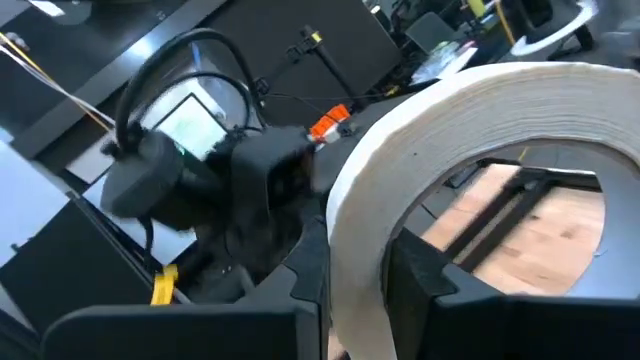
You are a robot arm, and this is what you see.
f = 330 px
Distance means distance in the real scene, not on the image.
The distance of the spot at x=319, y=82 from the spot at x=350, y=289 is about 128 centimeters.
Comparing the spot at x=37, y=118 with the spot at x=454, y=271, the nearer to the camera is the spot at x=454, y=271.
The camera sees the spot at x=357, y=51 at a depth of 315 centimeters.
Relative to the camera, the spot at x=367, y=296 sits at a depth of 10 centimeters.
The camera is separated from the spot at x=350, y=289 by 9 centimeters.
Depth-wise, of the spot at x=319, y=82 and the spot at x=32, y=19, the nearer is the spot at x=319, y=82.
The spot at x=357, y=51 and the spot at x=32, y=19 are 272 centimeters apart.
